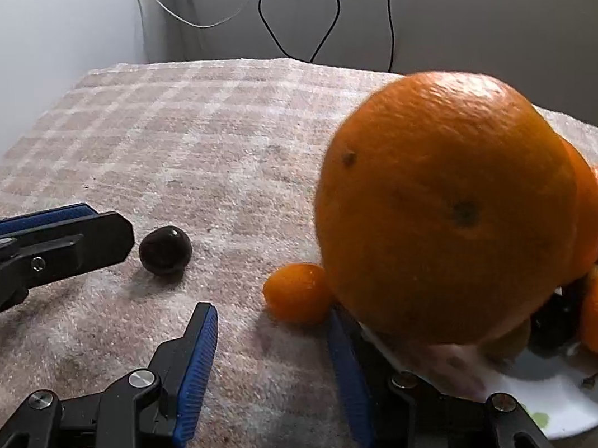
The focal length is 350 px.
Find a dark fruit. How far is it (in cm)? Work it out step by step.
Position in the image: (165, 250)
Edge pixels: (157, 228), (173, 273)
Span in pixels = sqrt((173 - 157)^2 + (273 - 228)^2) = 48 px
True span: about 2.1 cm
Distance = focal length * true span / span in pixels = 350 * 2.1 / 48 = 15.3 cm
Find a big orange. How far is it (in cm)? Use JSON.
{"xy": [445, 205], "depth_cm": 6.1}
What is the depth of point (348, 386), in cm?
8.9
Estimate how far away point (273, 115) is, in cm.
23.3
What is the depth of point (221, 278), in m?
0.151
